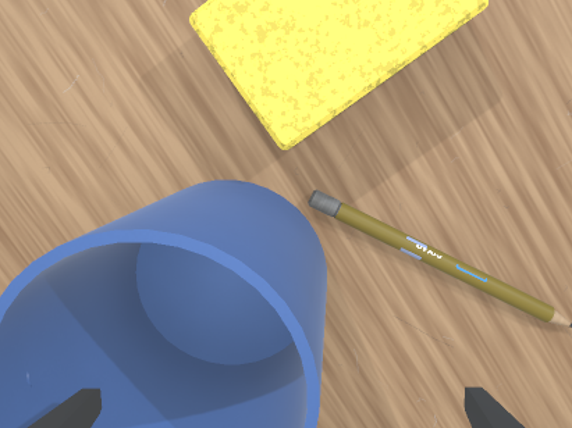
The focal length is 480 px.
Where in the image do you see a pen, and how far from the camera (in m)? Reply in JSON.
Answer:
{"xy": [436, 259], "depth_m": 0.194}

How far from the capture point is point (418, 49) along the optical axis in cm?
15.9

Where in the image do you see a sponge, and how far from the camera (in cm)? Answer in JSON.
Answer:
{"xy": [330, 29], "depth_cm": 16.1}

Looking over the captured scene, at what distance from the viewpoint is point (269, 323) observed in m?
0.211

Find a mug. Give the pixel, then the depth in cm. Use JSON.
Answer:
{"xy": [163, 331], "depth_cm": 21.6}

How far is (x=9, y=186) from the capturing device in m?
0.215

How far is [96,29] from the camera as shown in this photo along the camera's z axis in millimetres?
198

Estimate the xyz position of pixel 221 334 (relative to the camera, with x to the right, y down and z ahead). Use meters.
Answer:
(-0.027, 0.052, 0.214)

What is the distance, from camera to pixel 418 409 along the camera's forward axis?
0.708ft

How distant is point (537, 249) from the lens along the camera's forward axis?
0.644 ft

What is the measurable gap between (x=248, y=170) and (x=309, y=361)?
104 mm

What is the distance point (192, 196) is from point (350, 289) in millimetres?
84

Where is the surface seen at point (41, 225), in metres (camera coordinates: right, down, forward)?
(-0.104, 0.005, 0.217)

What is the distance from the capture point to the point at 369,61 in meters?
0.162

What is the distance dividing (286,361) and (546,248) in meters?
0.118

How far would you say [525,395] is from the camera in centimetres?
20.9
